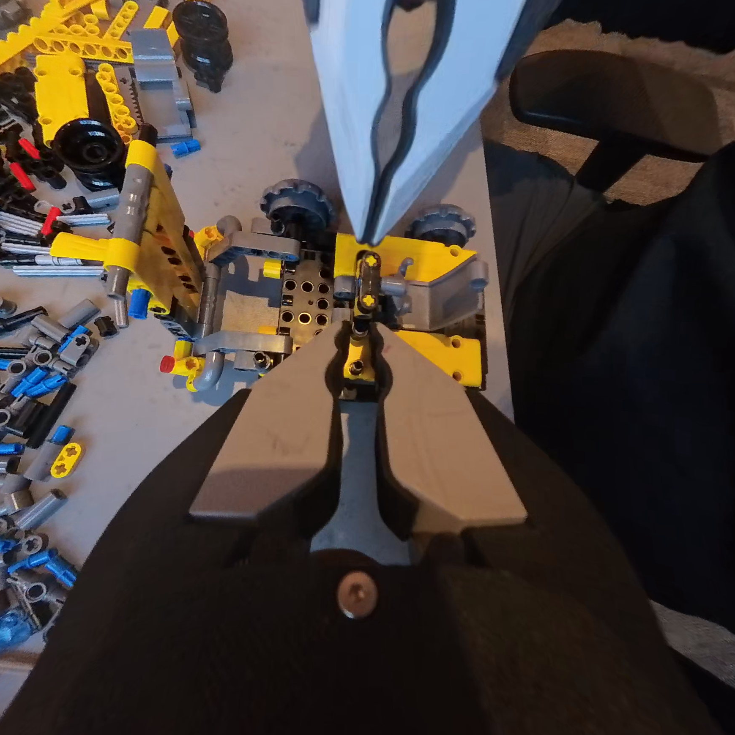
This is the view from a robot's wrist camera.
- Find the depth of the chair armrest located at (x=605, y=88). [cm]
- 32.6 centimeters
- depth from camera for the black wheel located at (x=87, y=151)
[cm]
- 17.1 centimeters
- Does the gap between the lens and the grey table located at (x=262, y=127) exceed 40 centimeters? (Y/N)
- N
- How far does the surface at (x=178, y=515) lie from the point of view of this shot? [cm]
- 6.4 centimeters
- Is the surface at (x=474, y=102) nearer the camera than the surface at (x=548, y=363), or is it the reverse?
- the surface at (x=474, y=102)
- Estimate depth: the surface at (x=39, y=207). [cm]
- 17.2 centimeters
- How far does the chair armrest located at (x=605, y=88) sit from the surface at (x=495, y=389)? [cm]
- 34.4 centimeters
